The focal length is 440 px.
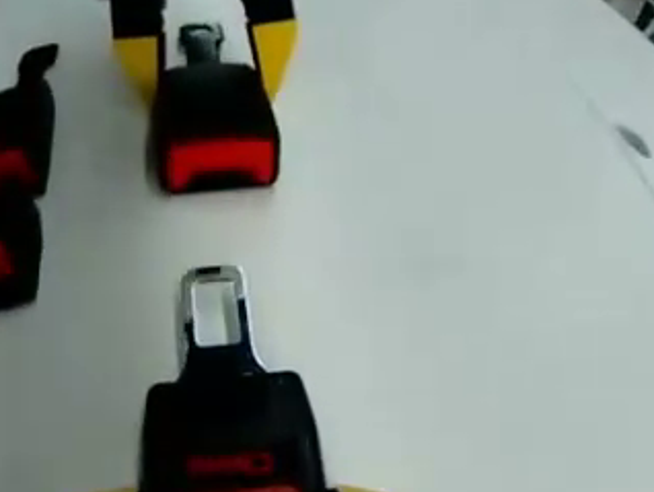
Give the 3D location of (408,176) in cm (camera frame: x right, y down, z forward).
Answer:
(4.1, -3.5, 21.2)

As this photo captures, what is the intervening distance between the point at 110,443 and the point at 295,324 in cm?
7.7

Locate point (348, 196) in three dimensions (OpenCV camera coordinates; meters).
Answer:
(0.010, -0.022, 0.195)

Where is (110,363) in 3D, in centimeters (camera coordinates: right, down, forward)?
(-7.3, 4.0, 13.1)

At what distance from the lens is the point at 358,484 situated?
0.413 feet

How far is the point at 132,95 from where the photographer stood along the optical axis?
0.703 ft

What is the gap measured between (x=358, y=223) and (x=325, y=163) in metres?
0.037

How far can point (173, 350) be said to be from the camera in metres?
0.139

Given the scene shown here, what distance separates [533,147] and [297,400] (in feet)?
0.751

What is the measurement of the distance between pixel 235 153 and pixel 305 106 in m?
0.079

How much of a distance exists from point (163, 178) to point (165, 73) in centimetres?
6.0

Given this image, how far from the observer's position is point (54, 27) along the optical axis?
0.261m

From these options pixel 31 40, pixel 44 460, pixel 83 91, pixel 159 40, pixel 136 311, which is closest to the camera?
pixel 44 460

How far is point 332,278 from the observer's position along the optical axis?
168mm

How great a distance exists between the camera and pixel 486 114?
0.870 feet

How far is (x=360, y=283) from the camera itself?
0.170m

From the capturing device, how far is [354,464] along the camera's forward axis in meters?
0.130

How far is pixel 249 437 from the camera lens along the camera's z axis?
10.5 centimetres

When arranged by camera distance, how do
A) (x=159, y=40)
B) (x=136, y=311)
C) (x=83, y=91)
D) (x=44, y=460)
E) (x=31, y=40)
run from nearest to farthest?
(x=44, y=460)
(x=136, y=311)
(x=159, y=40)
(x=83, y=91)
(x=31, y=40)

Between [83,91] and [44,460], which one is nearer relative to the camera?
[44,460]

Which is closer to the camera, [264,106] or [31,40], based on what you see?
[264,106]

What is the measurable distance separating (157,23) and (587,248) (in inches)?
9.54

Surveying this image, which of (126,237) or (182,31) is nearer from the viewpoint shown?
(126,237)
